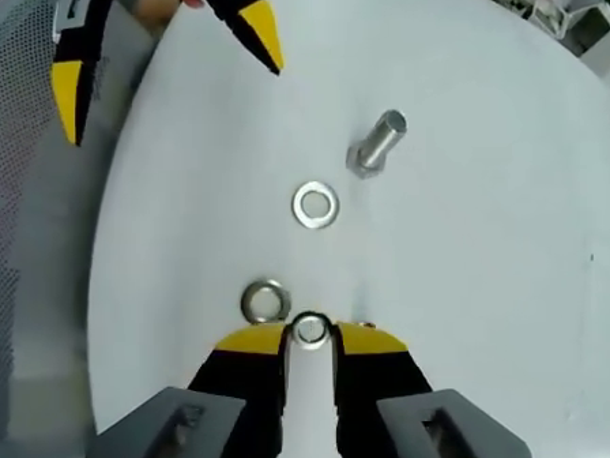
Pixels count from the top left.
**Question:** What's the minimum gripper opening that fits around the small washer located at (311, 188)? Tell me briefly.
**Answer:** I'd estimate 34mm.

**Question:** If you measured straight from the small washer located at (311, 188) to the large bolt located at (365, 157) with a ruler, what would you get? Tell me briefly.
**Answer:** Roughly 47mm in a straight line.

